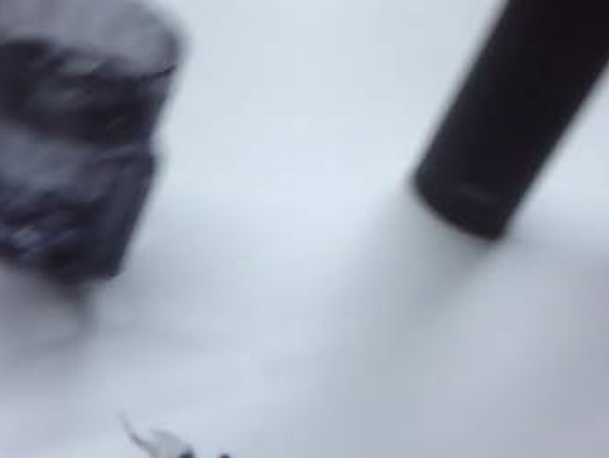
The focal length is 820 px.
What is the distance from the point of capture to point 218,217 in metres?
0.392

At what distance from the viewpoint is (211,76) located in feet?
1.609

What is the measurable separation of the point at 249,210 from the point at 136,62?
10.2cm

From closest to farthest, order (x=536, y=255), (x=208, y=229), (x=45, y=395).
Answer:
1. (x=45, y=395)
2. (x=208, y=229)
3. (x=536, y=255)

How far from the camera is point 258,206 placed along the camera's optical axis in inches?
16.13

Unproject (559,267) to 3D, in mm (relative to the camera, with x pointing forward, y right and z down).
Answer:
(470, 143, 21)

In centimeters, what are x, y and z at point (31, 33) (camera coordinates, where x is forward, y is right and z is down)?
(32.1, -11.0, -7.8)

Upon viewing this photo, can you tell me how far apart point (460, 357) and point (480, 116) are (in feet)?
0.414

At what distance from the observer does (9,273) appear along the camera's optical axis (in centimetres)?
31.8

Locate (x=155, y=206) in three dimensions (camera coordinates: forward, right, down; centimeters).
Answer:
(38.1, -7.0, -1.1)

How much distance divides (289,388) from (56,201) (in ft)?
0.379

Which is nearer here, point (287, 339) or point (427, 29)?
point (287, 339)

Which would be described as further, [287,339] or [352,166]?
[352,166]

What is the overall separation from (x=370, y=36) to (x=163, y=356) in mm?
375

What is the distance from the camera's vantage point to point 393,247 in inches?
16.75

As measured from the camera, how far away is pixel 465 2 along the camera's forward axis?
76.5 centimetres

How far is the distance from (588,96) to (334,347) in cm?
18.4

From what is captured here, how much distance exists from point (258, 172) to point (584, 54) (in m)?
0.172

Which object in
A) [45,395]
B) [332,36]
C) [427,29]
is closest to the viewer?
[45,395]

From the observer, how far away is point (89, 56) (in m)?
0.337

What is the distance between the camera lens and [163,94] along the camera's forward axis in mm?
291

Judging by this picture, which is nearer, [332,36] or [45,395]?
[45,395]

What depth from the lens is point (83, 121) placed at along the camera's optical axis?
0.274m
